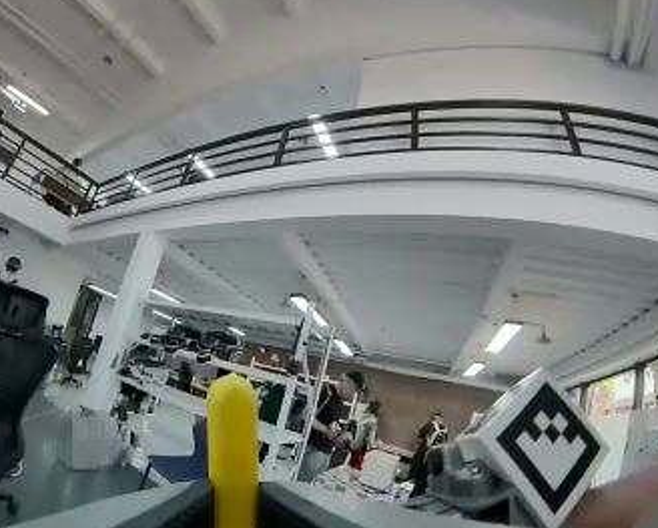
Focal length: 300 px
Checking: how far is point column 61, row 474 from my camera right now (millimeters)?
1225 mm
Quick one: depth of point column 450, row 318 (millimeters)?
4541 mm
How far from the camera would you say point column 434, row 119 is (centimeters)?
290.6 cm
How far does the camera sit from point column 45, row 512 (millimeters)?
788 mm
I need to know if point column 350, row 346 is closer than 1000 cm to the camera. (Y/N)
Y
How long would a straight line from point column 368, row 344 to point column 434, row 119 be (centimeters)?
460.3 cm
